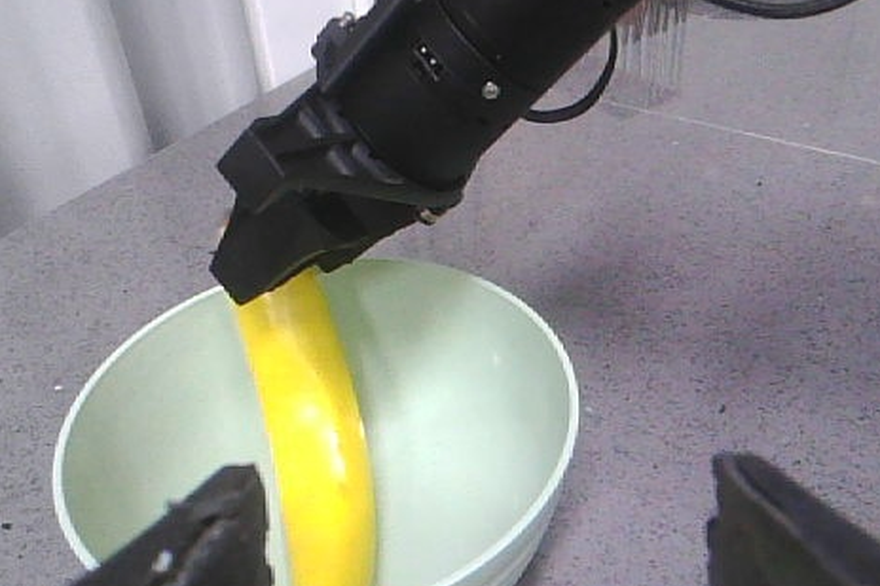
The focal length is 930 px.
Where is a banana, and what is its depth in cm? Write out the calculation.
Location: (294, 349)
Endpoints: (274, 452), (363, 433)
Size in pixels = √((363 - 274)² + (452 - 433)²) = 91 px
Actual size ≈ 3.8 cm
Depth = focal length · actual size / size in pixels = 930 · 3.8 / 91 = 38.8 cm
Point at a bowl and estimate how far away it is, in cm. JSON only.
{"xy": [467, 393], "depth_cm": 42.9}
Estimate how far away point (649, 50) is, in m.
0.811
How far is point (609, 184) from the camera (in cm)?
64.6
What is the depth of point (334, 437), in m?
0.391
